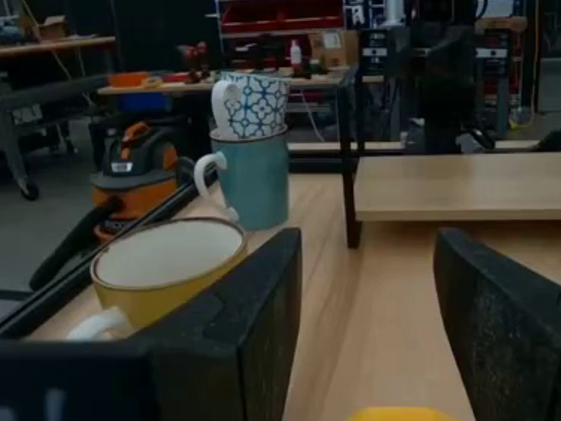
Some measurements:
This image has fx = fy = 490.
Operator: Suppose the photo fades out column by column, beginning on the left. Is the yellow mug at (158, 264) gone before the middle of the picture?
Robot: Yes
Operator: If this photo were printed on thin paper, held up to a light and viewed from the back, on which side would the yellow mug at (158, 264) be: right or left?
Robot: Right
